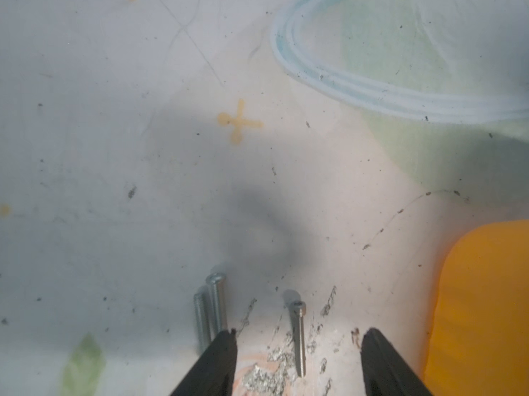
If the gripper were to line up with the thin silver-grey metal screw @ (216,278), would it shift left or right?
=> Left
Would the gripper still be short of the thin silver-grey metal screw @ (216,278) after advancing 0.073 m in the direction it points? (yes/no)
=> No
